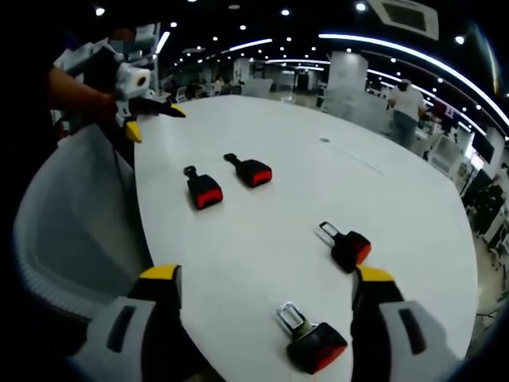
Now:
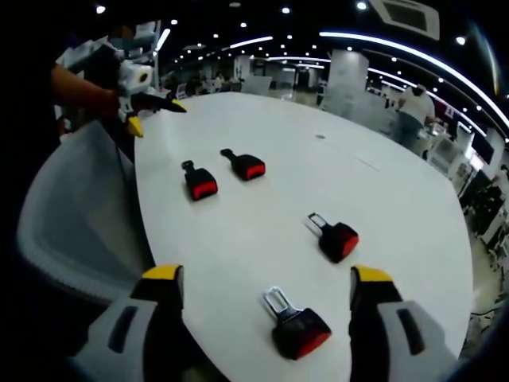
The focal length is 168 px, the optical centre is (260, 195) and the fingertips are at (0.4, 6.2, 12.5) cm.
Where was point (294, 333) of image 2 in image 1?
[309, 347]
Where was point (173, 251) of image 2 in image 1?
[178, 262]
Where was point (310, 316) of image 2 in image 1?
[326, 330]
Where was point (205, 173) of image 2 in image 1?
[209, 180]
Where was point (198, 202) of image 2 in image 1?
[202, 211]
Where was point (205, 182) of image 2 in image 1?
[209, 190]
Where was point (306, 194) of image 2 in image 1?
[312, 200]
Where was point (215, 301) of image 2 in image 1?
[225, 317]
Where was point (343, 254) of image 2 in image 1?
[357, 263]
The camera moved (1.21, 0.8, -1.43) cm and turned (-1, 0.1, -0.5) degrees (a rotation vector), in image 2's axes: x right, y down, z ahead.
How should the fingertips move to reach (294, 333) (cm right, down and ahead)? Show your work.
Same point in image 1: (309, 347)
Lens distortion: too large to triangulate
Estimated depth ≈ 11.7 cm
Right of the camera ≈ 3.3 cm
Down from the camera ≈ 13.1 cm
From the fingertips = (right, down, depth) - fingertips = (3.3, 13.1, 11.7) - (0.4, 6.2, 12.5) = (2.9, 6.9, -0.8) cm
Between the fingers? no
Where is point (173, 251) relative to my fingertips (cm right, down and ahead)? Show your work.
Same point in image 1: (178, 262)
Lens distortion: too large to triangulate
Estimated depth ≈ 20.4 cm
Right of the camera ≈ -12.1 cm
Down from the camera ≈ 7.8 cm
From the fingertips = (right, down, depth) - fingertips = (-12.1, 7.8, 20.4) - (0.4, 6.2, 12.5) = (-12.5, 1.6, 7.9) cm
Between the fingers? no
